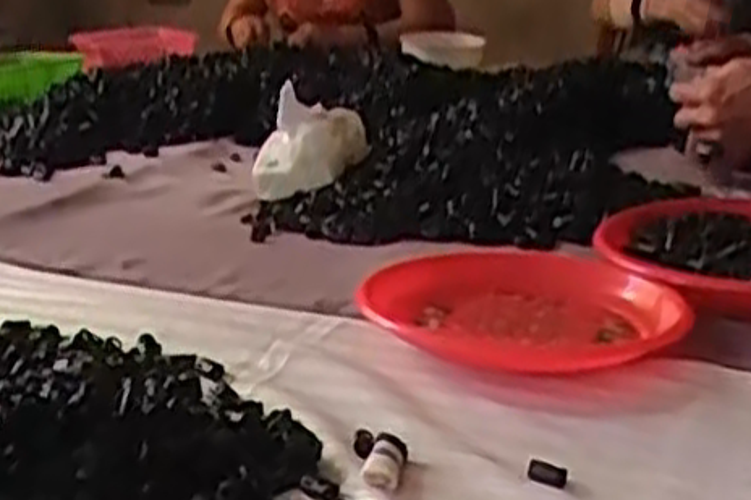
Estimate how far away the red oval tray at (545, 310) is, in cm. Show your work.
Endpoints: (359, 310), (693, 310)
Physical size ≈ 21.7 cm
Size in pixels = 693 − 359 = 334 px
Focal length ≈ 1090 px
Depth = focal length × physical size / size in pixels = 1090 × 21.7 / 334 = 70.8 cm
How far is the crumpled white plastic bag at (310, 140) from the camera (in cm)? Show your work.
Endpoints: (295, 92), (256, 197)
Physical size ≈ 11.2 cm
Size in pixels = √((295 − 256)² + (197 − 92)²) = 112 px
Depth = focal length × physical size / size in pixels = 1090 × 11.2 / 112 = 109.0 cm
